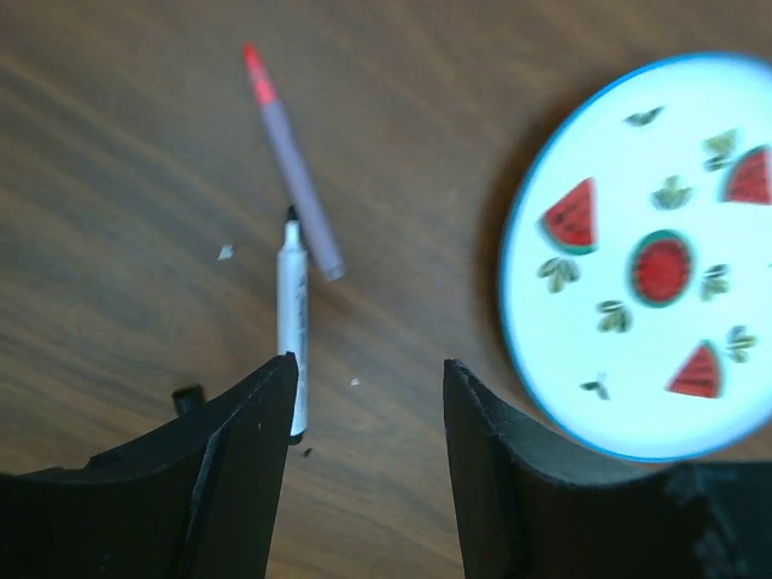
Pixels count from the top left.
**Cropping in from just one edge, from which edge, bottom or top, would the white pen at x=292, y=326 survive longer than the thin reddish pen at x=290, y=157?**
top

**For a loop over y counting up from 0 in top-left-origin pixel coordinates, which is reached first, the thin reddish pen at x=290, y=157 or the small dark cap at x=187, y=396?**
the thin reddish pen

